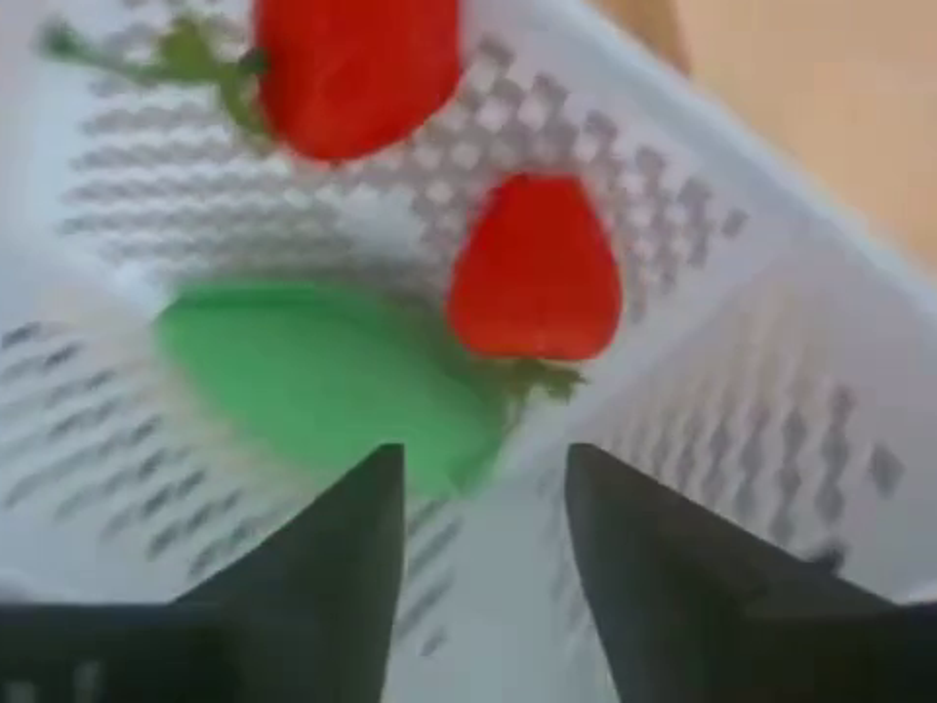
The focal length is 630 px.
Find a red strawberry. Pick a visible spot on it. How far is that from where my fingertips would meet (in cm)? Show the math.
Where the fingertips would meet: at (495, 465), depth: about 10.9 cm
Red strawberry: at (537, 286), depth: about 13.6 cm
Forward = object depth - fingertip depth = 13.6 - 10.9 = 2.7 cm
Right of the fingertips: about 1.2 cm
Down from the fingertips: about -3.4 cm
Distance = sqrt(forward^2 + right^2 + down^2) = sqrt(2.7^2 + 1.2^2 + (-3.4)^2) = 4.5 cm
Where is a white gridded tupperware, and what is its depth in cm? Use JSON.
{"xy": [34, 188], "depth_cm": 16.3}
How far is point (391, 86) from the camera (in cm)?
11.6
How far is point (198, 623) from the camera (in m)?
0.034
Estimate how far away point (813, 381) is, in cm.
13.3
